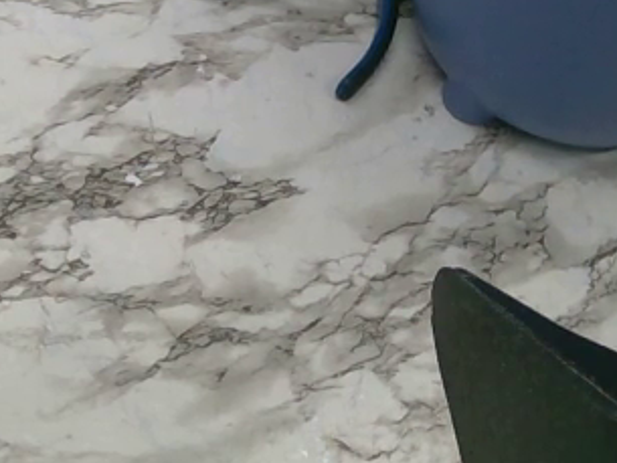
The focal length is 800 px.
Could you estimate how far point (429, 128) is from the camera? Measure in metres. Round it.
~0.47 metres
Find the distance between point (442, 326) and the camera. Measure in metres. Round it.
~0.15 metres
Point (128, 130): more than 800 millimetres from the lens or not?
no
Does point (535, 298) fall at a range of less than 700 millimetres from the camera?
yes
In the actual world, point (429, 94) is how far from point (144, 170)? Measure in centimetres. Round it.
~18 centimetres
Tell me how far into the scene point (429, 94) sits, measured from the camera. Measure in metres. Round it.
~0.49 metres
